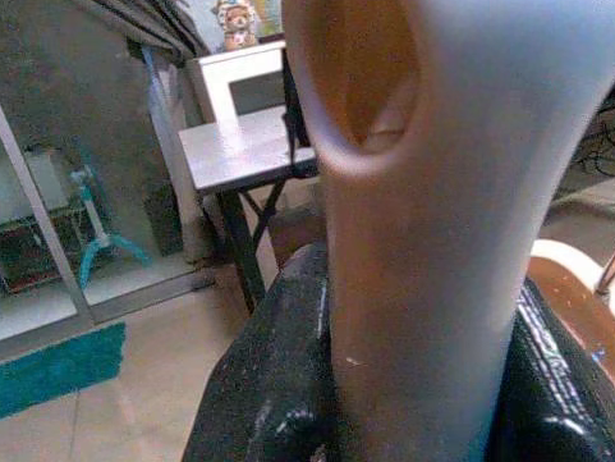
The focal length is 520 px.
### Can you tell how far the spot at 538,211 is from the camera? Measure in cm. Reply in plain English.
In camera coordinates, the spot at 538,211 has a depth of 5.5 centimetres.

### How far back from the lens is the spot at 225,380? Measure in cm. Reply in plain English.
The spot at 225,380 sits 6.3 centimetres from the camera.

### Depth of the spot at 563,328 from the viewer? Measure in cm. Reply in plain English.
The spot at 563,328 appears at a camera distance of 6.2 centimetres.

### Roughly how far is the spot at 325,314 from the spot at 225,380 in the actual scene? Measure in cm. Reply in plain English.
Measured in 3D, the distance from the spot at 325,314 to the spot at 225,380 is 1.4 centimetres.

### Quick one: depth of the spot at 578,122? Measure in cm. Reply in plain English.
From the lens, the spot at 578,122 is about 5.5 centimetres away.

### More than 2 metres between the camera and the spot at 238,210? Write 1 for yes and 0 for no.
0

